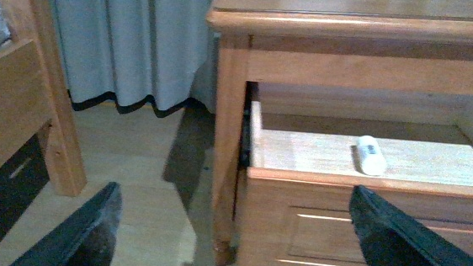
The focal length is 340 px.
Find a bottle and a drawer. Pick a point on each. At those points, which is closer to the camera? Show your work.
Bottle: pixel (371, 155), depth ≈ 46.5 cm
Drawer: pixel (338, 215), depth ≈ 33.4 cm
Compare the depths: 33.4 < 46.5
Answer: drawer
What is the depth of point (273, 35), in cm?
41.0
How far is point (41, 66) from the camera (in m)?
0.62
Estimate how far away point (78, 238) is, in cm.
7.4
